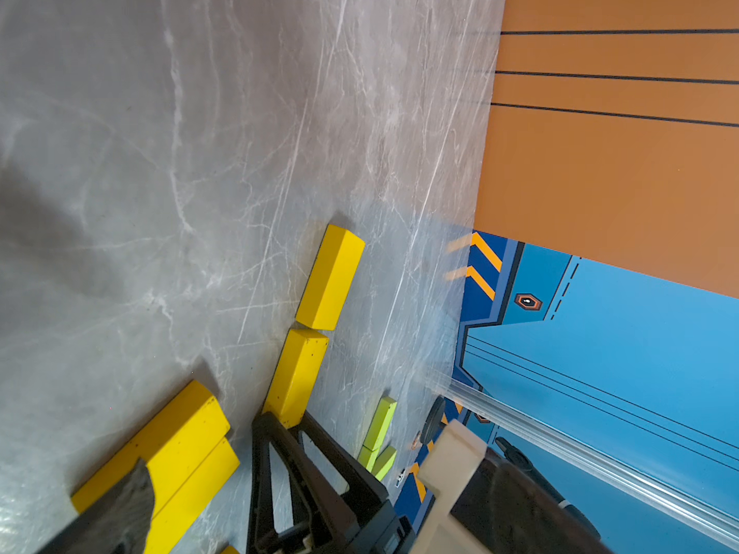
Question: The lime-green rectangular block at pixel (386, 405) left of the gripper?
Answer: no

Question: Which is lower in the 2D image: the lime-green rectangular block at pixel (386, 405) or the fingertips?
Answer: In the 2D image, the fingertips appear lower than the lime-green rectangular block at pixel (386, 405).

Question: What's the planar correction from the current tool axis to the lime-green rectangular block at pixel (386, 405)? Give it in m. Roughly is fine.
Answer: Move the gripper 0.08 m right and 0.23 m down.

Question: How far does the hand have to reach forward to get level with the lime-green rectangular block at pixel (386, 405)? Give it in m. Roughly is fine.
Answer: Approximately 0.26 m.

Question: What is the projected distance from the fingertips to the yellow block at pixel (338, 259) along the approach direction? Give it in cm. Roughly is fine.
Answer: About 13 cm along the axis.

